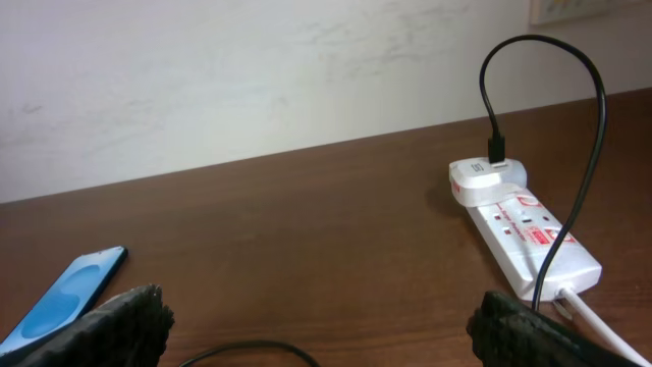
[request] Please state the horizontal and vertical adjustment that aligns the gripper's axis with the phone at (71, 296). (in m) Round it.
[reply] 0.29 metres to the left, 0.20 metres down.
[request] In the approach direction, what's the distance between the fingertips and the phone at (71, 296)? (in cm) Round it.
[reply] Roughly 21 centimetres.
